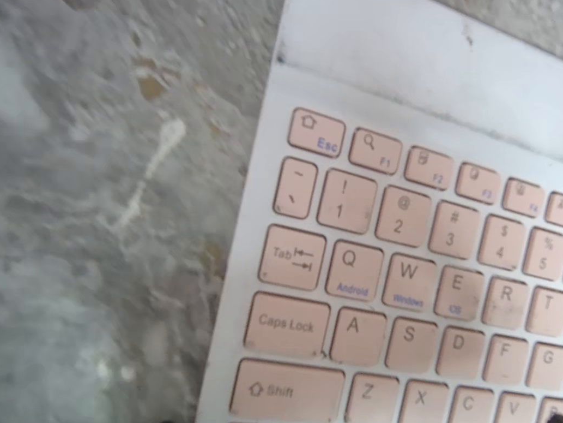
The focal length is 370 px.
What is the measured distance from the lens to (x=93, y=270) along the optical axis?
98 mm

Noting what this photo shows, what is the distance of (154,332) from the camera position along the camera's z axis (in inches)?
3.93

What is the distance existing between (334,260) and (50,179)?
6.7 centimetres

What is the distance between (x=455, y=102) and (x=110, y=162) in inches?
3.51

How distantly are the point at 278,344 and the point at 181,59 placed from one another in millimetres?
69

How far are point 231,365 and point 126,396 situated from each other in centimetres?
2.7

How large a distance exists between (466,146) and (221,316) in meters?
0.08

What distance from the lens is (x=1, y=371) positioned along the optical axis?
0.10 metres

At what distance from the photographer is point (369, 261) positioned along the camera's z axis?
9.5 centimetres

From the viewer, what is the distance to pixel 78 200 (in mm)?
97

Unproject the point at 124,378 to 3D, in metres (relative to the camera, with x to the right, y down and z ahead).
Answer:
(-0.037, 0.039, 0.100)

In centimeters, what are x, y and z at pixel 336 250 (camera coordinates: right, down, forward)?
(1.5, 1.0, 9.5)

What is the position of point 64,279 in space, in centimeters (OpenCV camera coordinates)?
(-4.8, 1.5, 9.8)

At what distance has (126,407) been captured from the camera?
10.1 cm

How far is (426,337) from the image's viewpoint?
0.316 feet

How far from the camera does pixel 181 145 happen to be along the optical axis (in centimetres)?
9.7

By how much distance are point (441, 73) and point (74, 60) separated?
8.9 cm

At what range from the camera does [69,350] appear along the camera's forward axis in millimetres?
99
